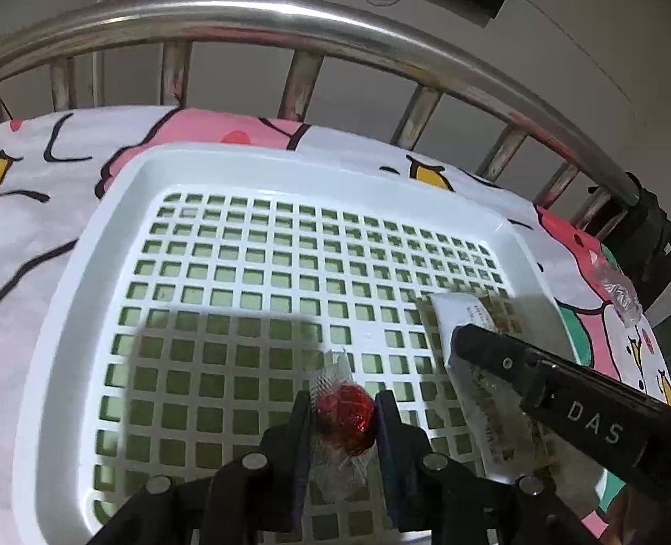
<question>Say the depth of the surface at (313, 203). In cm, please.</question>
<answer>22.4</answer>
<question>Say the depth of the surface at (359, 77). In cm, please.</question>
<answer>29.6</answer>
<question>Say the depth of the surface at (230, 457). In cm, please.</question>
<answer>10.8</answer>
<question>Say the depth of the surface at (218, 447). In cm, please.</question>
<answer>10.9</answer>
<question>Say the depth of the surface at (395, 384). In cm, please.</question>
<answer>15.2</answer>
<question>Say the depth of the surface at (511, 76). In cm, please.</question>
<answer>30.2</answer>
